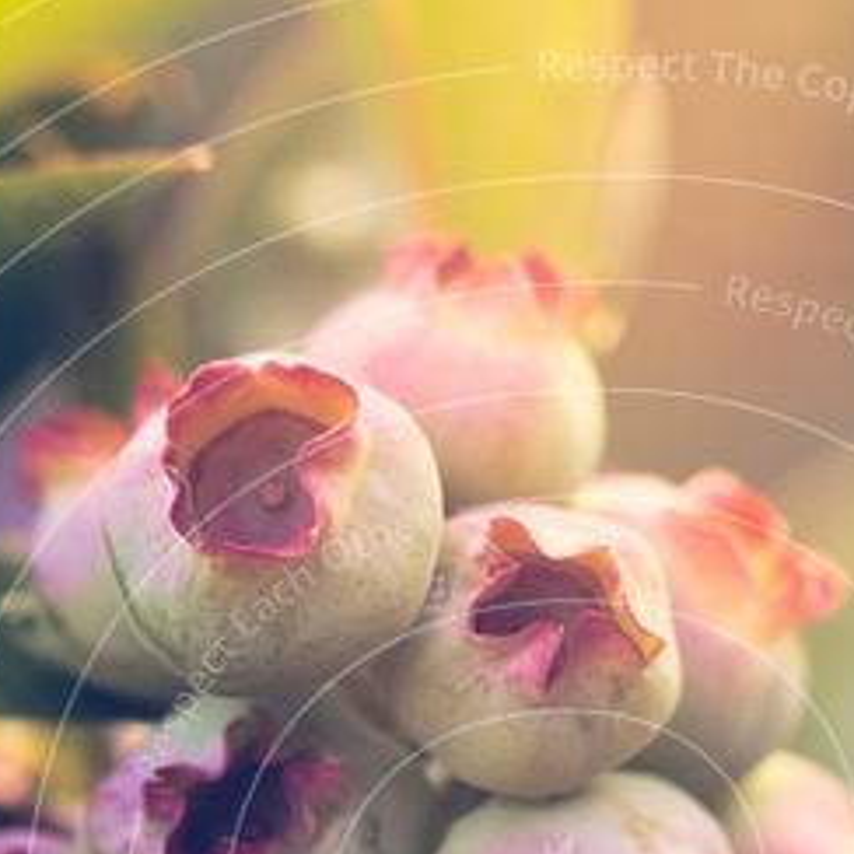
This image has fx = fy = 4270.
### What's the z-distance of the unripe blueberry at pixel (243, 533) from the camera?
11.1cm

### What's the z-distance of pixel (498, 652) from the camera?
11.2cm

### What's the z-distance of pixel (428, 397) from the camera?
11.7cm

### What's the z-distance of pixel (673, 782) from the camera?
11.8cm

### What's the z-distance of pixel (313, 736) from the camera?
11.4cm

